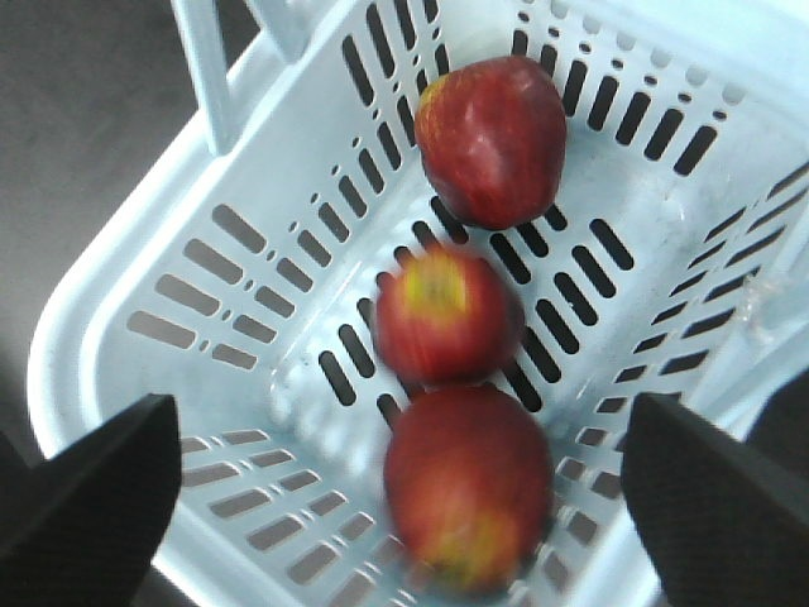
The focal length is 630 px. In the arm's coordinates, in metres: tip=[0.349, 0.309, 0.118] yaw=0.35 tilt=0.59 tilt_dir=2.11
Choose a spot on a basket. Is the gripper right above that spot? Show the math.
Basket: at (223, 294)
Where the gripper would land: (445, 431)
Offset right in the image: about -0.095 m
Offset up in the image: about 0.055 m
Image right, in the arm's axes = (cos(yaw), sin(yaw)) = (cos(0.35), sin(0.35)) = (0.939, 0.343)
Image up, in the arm's axes = (-sin(yaw), cos(yaw)) = (-0.343, 0.939)
Move = offset right * image right + offset up * image up = -0.095 * (0.939, 0.343) + 0.055 * (-0.343, 0.939) = (-0.108, 0.019) m
Target = tip + move = (0.349, 0.309) + (-0.108, 0.019) = (0.241, 0.328) m
Length of the move = sqrt((-0.108)^2 + 0.019^2) = 0.110 m
Lined up (within 0.02 m)? 0.110 >= 0.02, so no
